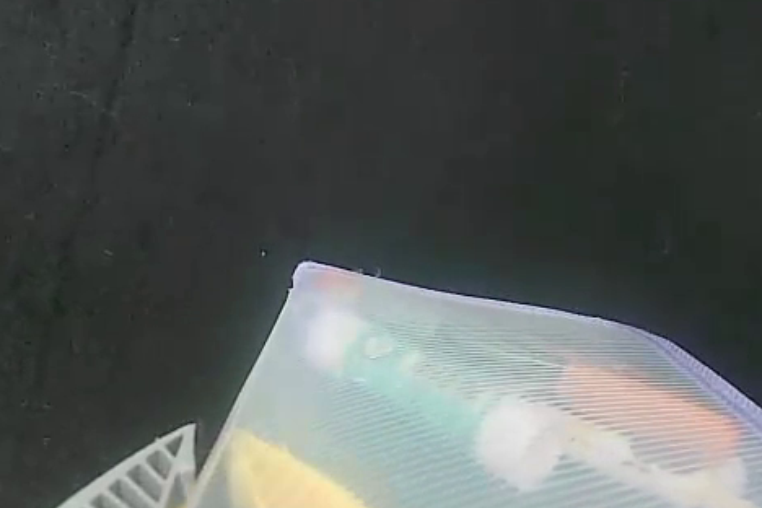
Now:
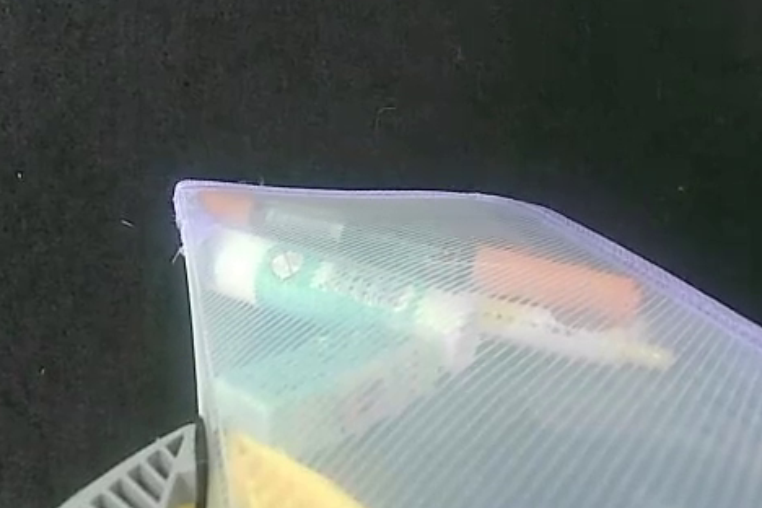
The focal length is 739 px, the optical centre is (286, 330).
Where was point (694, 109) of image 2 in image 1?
out of view
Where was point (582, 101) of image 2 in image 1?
out of view
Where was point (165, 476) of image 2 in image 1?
on the gripper
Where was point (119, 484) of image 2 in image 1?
on the gripper
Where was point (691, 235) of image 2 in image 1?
out of view
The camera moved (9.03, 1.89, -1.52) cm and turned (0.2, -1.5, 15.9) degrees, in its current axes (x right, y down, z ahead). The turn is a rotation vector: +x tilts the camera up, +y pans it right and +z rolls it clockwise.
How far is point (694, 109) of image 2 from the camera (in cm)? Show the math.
Same point in image 1: out of view, so can't triangulate
Estimated depth ≈ 27.3 cm
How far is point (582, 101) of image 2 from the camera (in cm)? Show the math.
Same point in image 1: out of view, so can't triangulate
Estimated depth ≈ 26.8 cm
